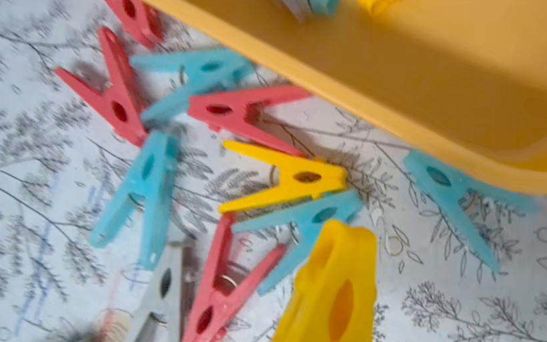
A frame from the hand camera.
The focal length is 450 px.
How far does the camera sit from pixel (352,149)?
The image puts pixel (352,149) at a depth of 0.20 m.
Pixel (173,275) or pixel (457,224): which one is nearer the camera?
Weighing pixel (173,275) against pixel (457,224) for camera distance, the nearer is pixel (457,224).
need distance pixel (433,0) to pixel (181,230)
Going straight from pixel (433,0) to pixel (181,230) covers 0.15 m.
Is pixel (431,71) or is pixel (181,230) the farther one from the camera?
Of the two, pixel (431,71) and pixel (181,230), the farther is pixel (181,230).
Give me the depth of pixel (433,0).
Seen from the camera, pixel (433,0) lies at a depth of 0.19 m.
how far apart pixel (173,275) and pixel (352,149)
The real-world distance between pixel (173,275) and pixel (352,149) is approximately 0.09 m.
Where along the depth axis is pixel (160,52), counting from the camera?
From where the picture was taken, pixel (160,52) is about 0.23 m away.
